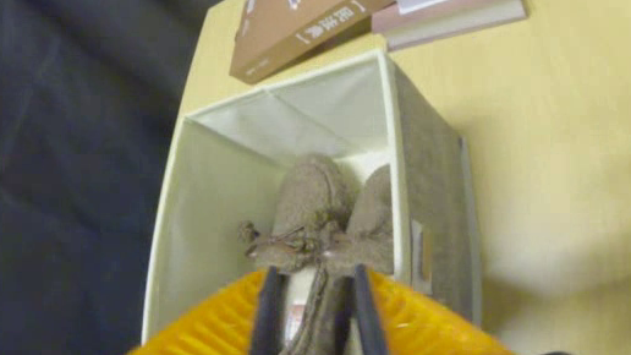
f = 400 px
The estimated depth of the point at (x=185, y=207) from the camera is 315 mm.
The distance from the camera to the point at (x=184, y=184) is 317 mm.
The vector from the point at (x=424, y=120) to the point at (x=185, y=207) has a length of 200 mm.
